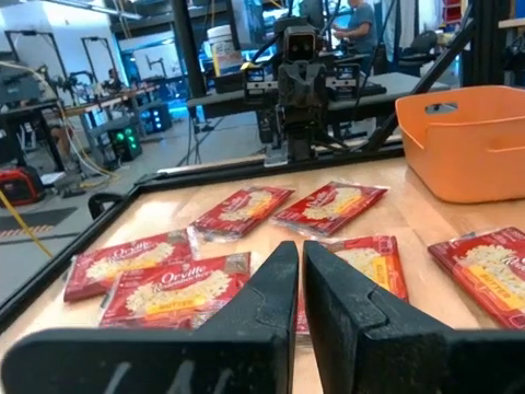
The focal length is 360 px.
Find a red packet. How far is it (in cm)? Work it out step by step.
Position in the image: (161, 250)
Edges: (67, 280), (192, 249)
Apparent size = √((192 - 67)² + (280 - 249)²) = 129 px
Actual size ≈ 16.6 cm
Distance = focal length × actual size / apparent size = 360 × 16.6 / 129 = 46.3 cm
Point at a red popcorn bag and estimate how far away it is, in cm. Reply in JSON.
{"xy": [231, 219], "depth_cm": 55.4}
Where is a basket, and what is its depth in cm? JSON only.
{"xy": [483, 146], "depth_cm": 45.2}
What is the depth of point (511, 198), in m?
0.487
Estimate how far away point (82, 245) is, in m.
0.569
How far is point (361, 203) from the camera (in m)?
0.536
